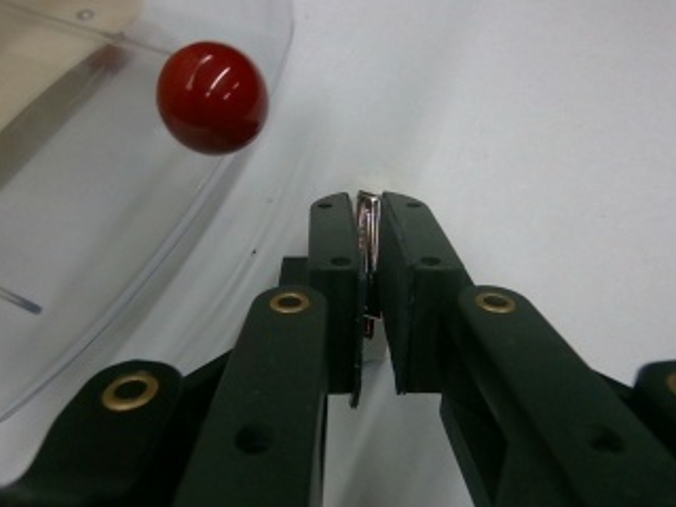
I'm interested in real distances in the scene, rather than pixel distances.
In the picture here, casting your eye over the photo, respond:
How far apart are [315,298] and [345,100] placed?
93 millimetres

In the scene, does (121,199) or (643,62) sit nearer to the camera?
(121,199)

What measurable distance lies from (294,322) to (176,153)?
0.090 m

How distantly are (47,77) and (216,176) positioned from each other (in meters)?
0.055

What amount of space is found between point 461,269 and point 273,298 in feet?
0.108

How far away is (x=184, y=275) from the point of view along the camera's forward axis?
120 mm

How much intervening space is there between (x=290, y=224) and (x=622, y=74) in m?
0.123

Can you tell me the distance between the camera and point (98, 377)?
2.35 inches

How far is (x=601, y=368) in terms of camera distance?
107 millimetres

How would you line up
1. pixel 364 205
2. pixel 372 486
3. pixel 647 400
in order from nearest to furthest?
pixel 647 400, pixel 372 486, pixel 364 205

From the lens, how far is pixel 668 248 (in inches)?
4.81

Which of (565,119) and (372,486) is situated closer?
(372,486)

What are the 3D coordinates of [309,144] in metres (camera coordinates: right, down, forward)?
(-0.009, -0.033, 0.141)

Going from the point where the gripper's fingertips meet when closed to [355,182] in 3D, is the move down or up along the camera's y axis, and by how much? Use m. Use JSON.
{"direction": "up", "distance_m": 0.023}

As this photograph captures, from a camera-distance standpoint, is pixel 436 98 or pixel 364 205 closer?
pixel 364 205

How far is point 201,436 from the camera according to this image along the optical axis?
0.052 meters

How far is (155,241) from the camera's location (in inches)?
4.89

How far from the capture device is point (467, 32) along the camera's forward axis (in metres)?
0.165

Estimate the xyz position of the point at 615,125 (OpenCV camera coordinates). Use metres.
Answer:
(0.087, -0.040, 0.143)

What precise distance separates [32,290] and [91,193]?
32 mm

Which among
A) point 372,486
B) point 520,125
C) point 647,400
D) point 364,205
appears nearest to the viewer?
point 647,400

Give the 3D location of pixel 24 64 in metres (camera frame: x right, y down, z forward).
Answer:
(-0.091, -0.055, 0.130)

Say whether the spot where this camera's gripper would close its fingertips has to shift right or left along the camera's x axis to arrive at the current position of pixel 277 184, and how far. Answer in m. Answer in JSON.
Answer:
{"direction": "left", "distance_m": 0.026}

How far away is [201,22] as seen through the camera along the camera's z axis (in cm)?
17.0

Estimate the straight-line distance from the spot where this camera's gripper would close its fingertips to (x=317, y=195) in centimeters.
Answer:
3.1

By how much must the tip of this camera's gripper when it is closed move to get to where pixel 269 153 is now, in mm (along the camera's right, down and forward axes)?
(-29, -33, 28)

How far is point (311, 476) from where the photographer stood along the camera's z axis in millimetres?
48
